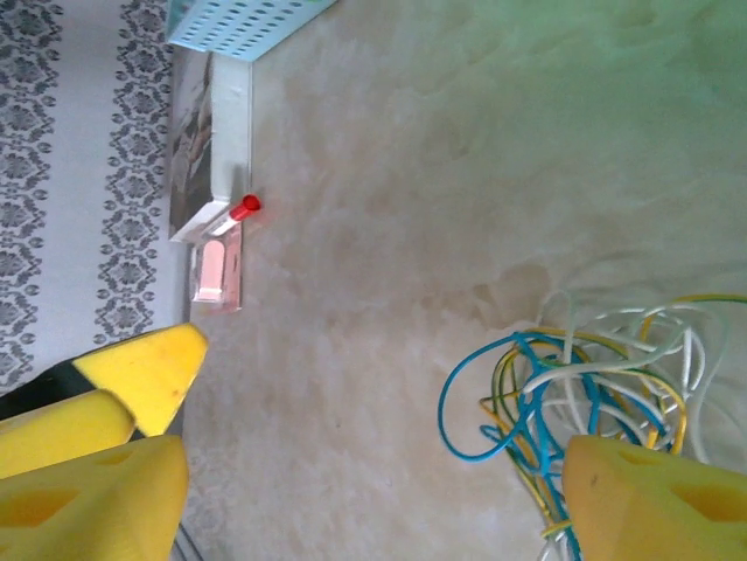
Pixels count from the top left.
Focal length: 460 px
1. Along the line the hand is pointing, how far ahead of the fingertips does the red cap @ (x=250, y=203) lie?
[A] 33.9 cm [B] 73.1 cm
[A]
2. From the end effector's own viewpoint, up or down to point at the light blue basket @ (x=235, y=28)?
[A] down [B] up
[B]
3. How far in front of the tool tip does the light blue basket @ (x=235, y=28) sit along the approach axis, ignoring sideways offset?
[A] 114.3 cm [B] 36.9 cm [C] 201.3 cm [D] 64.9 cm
[B]
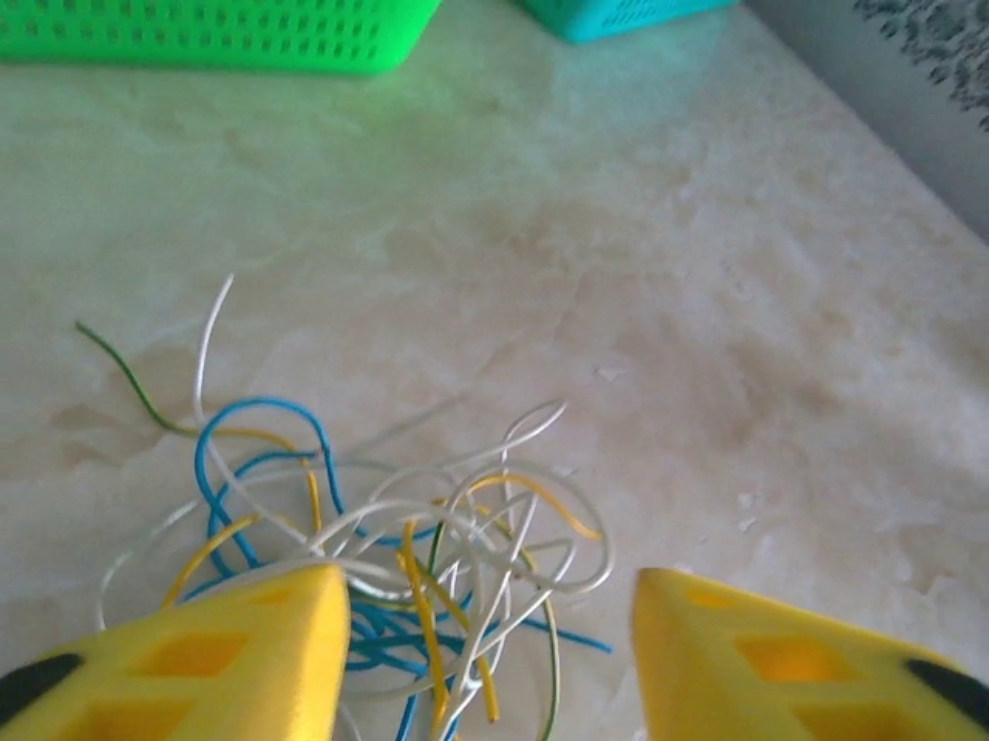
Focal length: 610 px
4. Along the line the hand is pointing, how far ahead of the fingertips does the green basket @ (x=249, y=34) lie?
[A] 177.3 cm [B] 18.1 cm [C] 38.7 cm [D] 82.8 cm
[B]
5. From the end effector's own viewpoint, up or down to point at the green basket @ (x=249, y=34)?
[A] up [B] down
[A]
